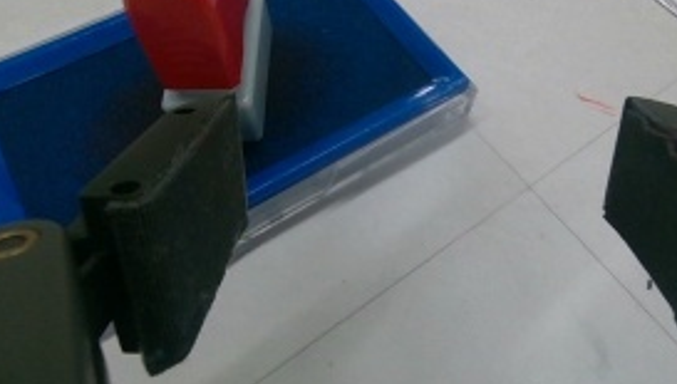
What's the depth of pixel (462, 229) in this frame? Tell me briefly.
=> Around 155 mm.
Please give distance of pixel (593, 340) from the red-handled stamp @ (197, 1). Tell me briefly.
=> I get 128 mm.
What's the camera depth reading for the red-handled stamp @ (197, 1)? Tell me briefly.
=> The depth is 116 mm.
